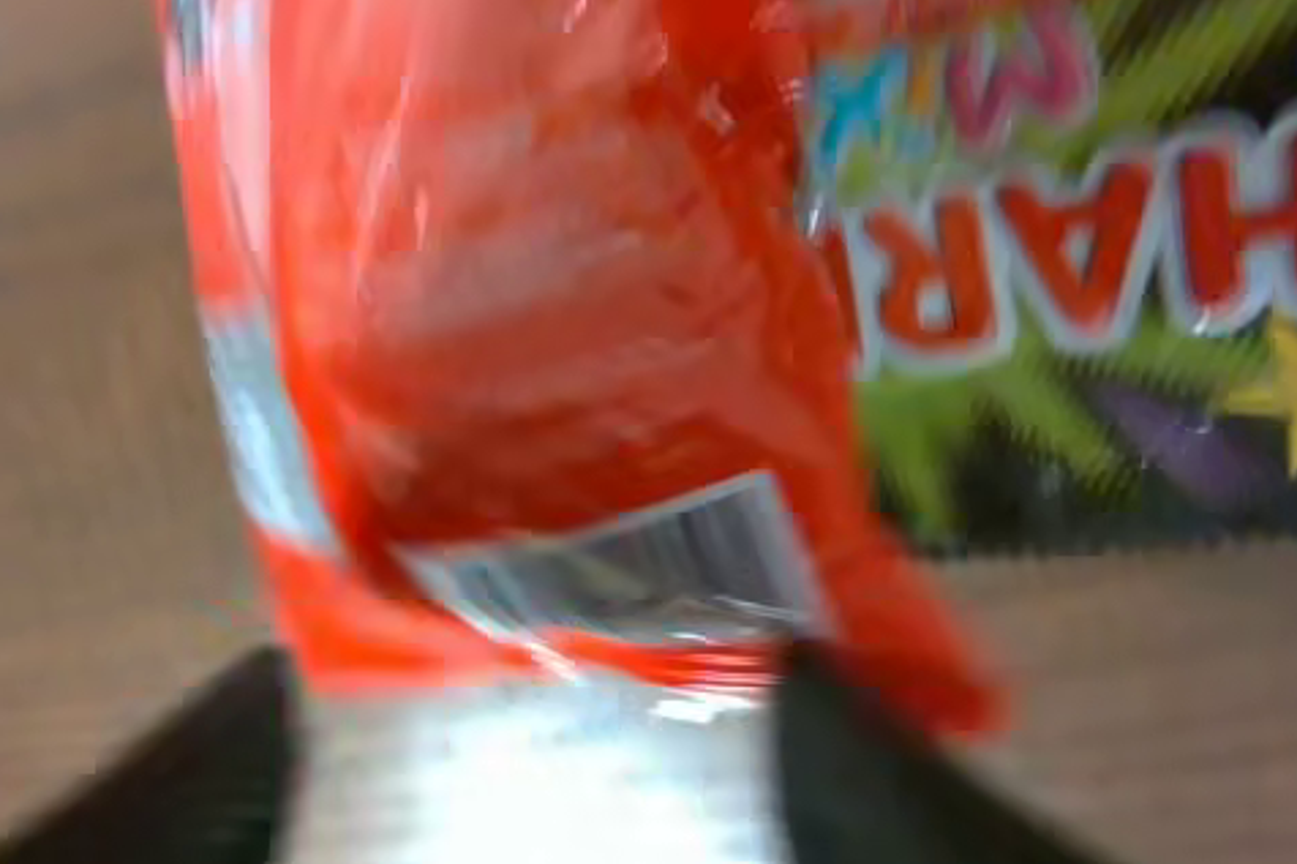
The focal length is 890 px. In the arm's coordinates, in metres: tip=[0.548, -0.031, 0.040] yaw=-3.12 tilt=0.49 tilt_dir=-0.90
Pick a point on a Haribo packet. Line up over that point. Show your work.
Haribo packet: pixel (1107, 284)
Spot straight below the gripper: (613, 598)
Gap right in the picture ≈ 0.063 m
Gap up in the picture ≈ 0.048 m
Picture right, in the arm's axes = (cos(yaw), sin(yaw)) = (cos(-3.12), sin(-3.12)) = (-1.000, -0.022)
Picture up, in the arm's axes = (-sin(yaw), cos(yaw)) = (0.022, -1.000)
Move = gap right × picture right + gap up × picture up = 0.063 × (-1.000, -0.022) + 0.048 × (0.022, -1.000) = (-0.062, -0.049) m
Target = tip + move = (0.548, -0.031) + (-0.062, -0.049) = (0.486, -0.080) m
Distance to move = √((-0.062)² + (-0.049)²) = 0.079 m
Lined up before the move (within 0.02 m)? 0.079 ≥ 0.02, so no
